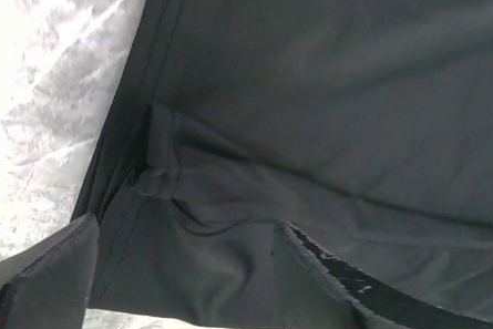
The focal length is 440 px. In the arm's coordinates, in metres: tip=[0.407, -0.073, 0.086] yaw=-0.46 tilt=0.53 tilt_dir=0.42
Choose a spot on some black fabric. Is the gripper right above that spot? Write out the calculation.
Black fabric: at (347, 78)
Spot straight below the gripper: (149, 169)
Offset right in the image ≈ 0.117 m
Offset up in the image ≈ 0.025 m
Image right, in the arm's axes = (cos(yaw), sin(yaw)) = (cos(-0.46), sin(-0.46)) = (0.896, -0.444)
Image up, in the arm's axes = (-sin(yaw), cos(yaw)) = (0.444, 0.896)
Move = offset right × image right + offset up × image up = 0.117 × (0.896, -0.444) + 0.025 × (0.444, 0.896) = (0.116, -0.030) m
Target = tip + move = (0.407, -0.073) + (0.116, -0.030) = (0.523, -0.103) m
Distance to move = √(0.116² + (-0.030)²) = 0.120 m
Lined up (within 0.02 m)? 0.120 ≥ 0.02, so no
